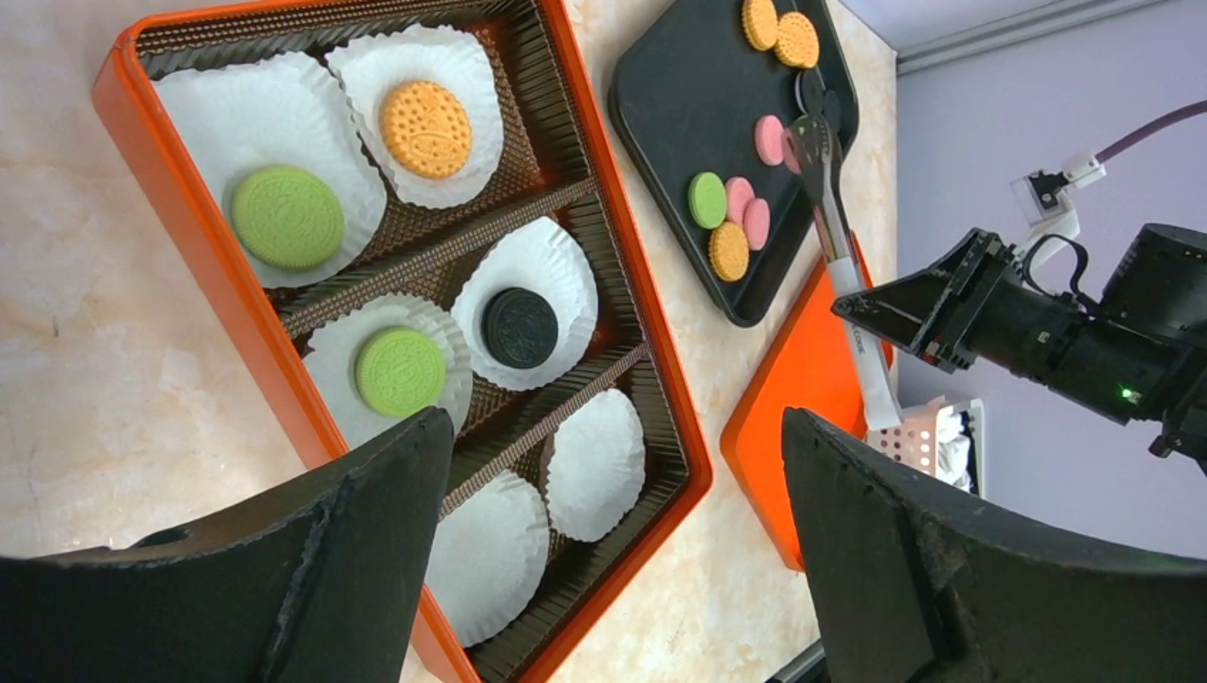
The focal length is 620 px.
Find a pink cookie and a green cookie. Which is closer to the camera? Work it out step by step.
Pink cookie: at (739, 191), depth ~ 52.2 cm
Green cookie: at (286, 214), depth ~ 26.1 cm
Compare the depths: 26.1 < 52.2
Closer: green cookie
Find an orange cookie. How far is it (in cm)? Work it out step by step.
Location: (424, 120)
Edges: (427, 81), (427, 177)
Span in pixels = 177 - 81 = 96 px
True span ~ 4.8 cm
Depth = focal length * true span / span in pixels = 620 * 4.8 / 96 = 31.0 cm
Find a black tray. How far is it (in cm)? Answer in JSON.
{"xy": [698, 86], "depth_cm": 49.4}
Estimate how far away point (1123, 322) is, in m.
0.37
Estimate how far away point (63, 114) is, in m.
0.22
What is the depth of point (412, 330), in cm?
30.2
